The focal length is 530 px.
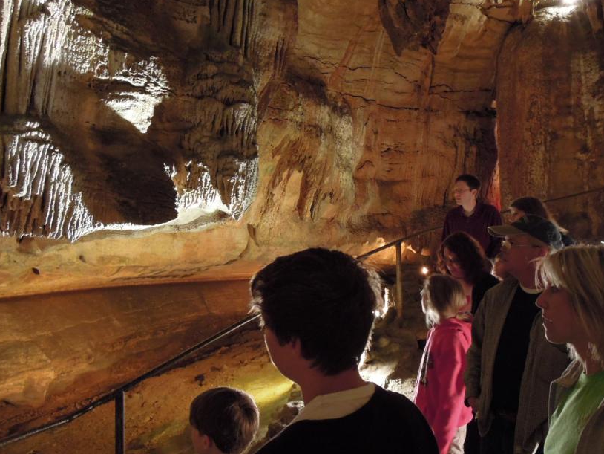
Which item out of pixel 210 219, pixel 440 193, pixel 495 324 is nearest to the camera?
pixel 495 324

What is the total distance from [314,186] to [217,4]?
134 inches

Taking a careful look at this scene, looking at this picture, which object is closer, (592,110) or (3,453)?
(3,453)

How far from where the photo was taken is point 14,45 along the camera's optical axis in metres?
3.47

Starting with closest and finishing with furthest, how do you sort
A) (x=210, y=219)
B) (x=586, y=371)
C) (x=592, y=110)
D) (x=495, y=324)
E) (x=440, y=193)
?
1. (x=586, y=371)
2. (x=495, y=324)
3. (x=210, y=219)
4. (x=592, y=110)
5. (x=440, y=193)

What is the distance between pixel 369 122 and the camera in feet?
29.3

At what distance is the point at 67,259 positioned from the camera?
675 cm

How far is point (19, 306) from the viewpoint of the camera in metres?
6.77

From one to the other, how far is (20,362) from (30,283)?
97 cm

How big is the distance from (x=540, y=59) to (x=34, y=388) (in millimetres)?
8290

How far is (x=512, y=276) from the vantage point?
88.2 inches

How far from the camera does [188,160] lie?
4.28 m

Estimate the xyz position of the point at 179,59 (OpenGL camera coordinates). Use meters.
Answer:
(-1.00, 1.37, -4.30)

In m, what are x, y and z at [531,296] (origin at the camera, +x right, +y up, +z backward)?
(0.93, -0.28, -2.13)

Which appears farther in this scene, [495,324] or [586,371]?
[495,324]

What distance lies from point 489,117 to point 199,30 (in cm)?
705

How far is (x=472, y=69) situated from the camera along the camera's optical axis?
30.3 feet

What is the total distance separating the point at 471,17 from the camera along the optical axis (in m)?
8.18

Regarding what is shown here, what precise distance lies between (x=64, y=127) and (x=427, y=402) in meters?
3.06

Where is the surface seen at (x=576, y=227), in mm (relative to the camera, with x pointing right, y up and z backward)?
(3876, -9, -7340)

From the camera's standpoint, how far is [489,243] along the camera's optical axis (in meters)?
3.86

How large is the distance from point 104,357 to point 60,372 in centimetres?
57

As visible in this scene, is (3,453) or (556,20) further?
(556,20)
